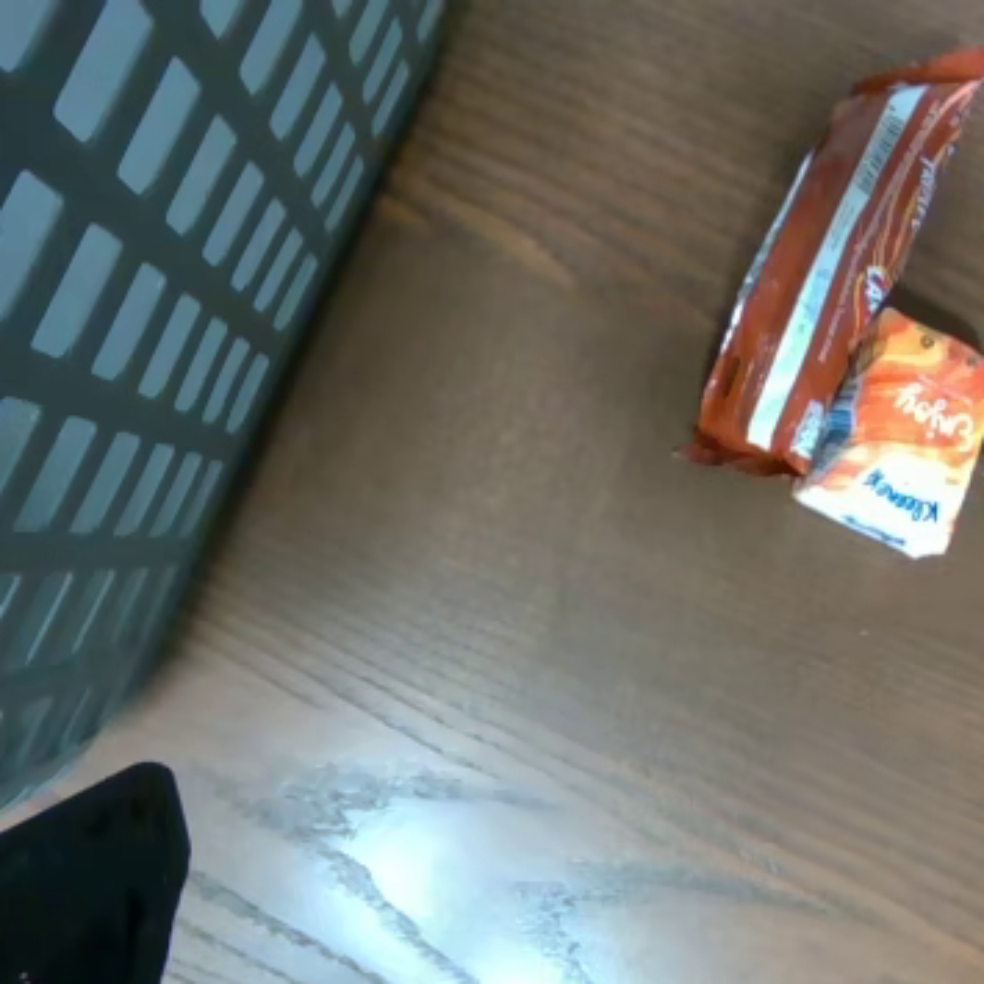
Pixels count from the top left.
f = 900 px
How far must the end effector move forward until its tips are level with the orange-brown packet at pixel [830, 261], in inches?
9.7 in
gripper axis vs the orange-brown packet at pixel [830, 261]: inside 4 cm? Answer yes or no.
no
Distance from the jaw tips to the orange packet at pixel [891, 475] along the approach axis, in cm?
20.7 cm
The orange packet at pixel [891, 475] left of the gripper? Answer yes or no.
no
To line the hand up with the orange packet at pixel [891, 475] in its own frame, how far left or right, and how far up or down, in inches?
3.7 in to the right, 2.1 in down
